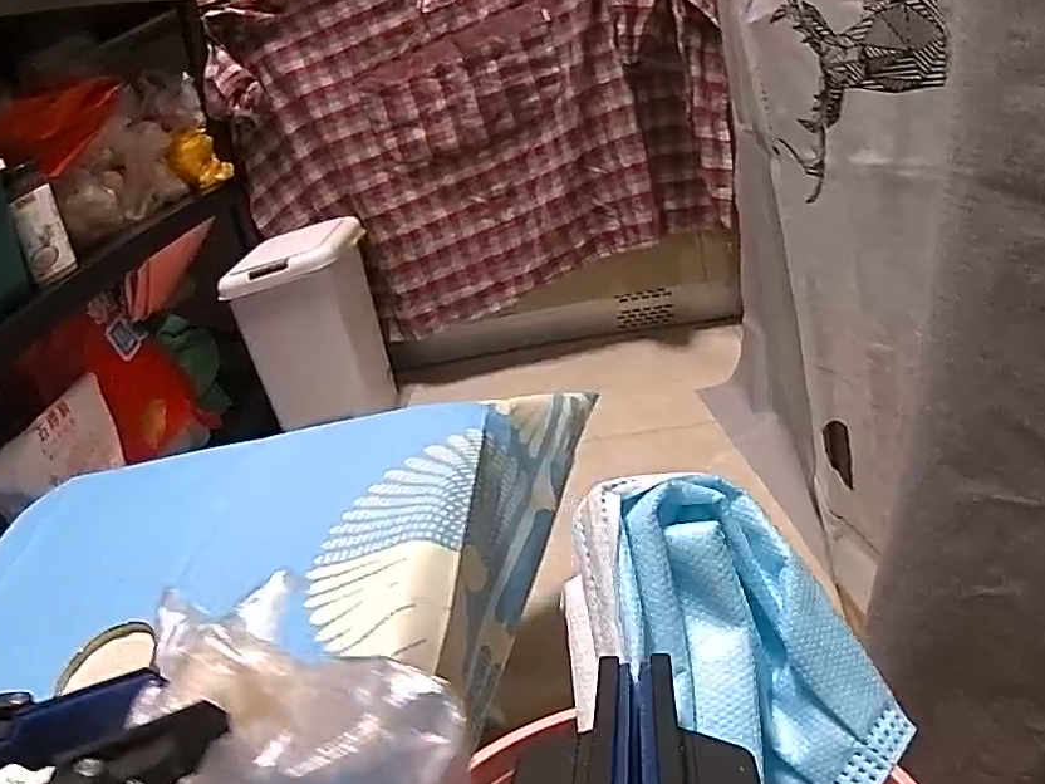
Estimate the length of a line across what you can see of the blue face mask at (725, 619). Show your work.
Actual size ≈ 7.8 cm
Edge pixels: (586, 500), (896, 766)
Apparent size = √((896 - 586)² + (766 - 500)²) = 408 px
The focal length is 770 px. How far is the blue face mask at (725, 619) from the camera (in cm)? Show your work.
Depth = focal length × actual size / apparent size = 770 × 7.8 / 408 = 14.7 cm
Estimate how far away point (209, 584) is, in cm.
42.5
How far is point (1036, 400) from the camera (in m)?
0.246
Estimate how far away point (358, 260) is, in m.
1.162
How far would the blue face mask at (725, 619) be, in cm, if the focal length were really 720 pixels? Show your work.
Depth = focal length × actual size / apparent size = 720 × 7.8 / 408 = 13.8 cm
